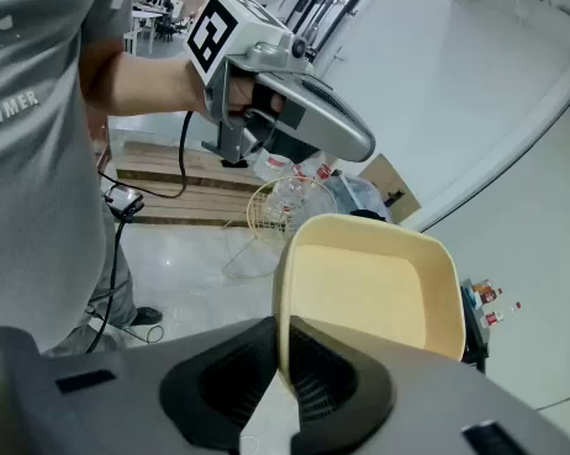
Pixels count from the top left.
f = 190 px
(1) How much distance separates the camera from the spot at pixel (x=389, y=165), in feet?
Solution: 4.5
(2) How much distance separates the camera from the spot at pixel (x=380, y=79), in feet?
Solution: 4.5
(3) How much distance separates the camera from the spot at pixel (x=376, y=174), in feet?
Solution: 4.8
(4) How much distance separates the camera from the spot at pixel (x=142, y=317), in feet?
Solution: 2.6
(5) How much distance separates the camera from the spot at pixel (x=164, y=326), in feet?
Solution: 2.9
